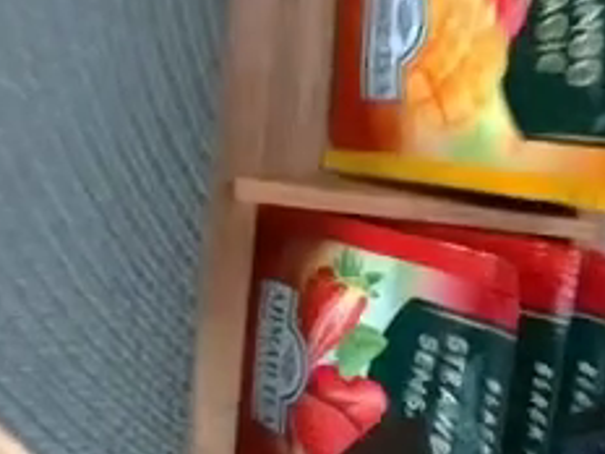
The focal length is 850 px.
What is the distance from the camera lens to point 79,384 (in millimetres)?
202

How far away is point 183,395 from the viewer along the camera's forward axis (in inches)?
8.07

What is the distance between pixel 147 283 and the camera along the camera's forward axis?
20.0cm

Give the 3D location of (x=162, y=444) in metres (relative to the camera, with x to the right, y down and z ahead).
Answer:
(-0.032, 0.052, 0.206)

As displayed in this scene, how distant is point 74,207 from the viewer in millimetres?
196

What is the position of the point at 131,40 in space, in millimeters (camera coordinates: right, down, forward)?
(-35, -39, 192)

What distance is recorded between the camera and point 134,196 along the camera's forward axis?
0.20 meters

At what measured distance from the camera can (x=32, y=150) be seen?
0.19 metres

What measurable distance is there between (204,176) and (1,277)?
0.05 metres

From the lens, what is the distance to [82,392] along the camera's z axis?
20.2cm

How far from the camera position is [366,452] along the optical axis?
8.8 cm

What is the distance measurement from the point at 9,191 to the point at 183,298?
4.3 cm
